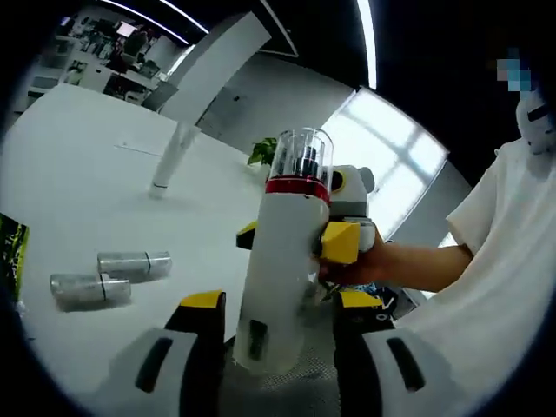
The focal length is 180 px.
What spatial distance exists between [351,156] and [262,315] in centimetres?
254.6

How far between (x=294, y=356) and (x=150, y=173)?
51.9 cm

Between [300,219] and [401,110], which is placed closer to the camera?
[300,219]

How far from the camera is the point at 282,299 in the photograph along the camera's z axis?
0.09 meters

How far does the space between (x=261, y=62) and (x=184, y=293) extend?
4.05m

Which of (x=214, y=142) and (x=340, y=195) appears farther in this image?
(x=214, y=142)

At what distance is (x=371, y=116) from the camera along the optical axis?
219.7 cm

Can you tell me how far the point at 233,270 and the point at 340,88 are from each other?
303.0 centimetres

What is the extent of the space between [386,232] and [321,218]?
96.63 inches

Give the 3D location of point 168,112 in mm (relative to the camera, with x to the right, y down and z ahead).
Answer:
(-1704, -1455, 2094)

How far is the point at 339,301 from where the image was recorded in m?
0.09

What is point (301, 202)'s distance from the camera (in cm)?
9.9

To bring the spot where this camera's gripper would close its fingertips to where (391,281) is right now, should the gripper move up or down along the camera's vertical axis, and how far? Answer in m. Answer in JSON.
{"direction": "down", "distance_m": 0.052}

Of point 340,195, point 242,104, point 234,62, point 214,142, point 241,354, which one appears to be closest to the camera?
point 241,354

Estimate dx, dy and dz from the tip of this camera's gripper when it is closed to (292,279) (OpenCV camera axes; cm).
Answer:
(0.8, -1.5, -3.6)

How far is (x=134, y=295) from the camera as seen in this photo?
0.550 feet

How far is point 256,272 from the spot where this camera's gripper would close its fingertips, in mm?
36

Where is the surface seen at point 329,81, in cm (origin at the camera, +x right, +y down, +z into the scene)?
(79.4, -209.7, 240.0)

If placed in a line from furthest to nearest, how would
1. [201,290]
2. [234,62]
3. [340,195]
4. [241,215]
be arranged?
[234,62] > [241,215] > [201,290] > [340,195]

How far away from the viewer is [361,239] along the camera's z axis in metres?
0.14

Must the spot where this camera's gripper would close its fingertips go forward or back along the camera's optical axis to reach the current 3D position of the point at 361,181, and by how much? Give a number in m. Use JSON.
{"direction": "forward", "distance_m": 0.071}

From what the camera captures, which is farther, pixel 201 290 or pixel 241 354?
pixel 201 290

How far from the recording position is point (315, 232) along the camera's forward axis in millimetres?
98

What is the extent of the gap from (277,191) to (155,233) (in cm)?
30.0

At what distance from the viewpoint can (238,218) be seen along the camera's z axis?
1.897ft

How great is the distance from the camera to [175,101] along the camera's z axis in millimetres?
2054

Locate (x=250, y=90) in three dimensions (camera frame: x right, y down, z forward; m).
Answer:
(-0.566, -2.190, 2.857)
